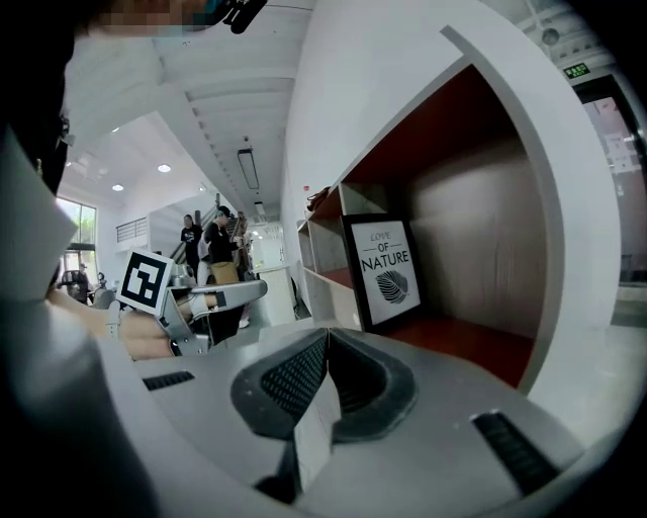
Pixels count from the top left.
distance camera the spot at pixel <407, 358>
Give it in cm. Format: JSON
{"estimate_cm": 6.3}

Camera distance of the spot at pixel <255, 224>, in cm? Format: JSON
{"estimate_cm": 420.8}

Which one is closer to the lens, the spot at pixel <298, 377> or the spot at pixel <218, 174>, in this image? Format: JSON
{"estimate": "spot at pixel <298, 377>"}

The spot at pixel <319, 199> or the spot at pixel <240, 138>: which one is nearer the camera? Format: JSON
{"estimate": "spot at pixel <319, 199>"}

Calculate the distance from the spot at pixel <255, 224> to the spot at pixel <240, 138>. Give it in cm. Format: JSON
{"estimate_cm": 279.6}

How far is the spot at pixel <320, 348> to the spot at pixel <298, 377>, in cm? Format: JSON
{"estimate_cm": 2.4}

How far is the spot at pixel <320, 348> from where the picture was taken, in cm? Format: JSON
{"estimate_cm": 9.2}

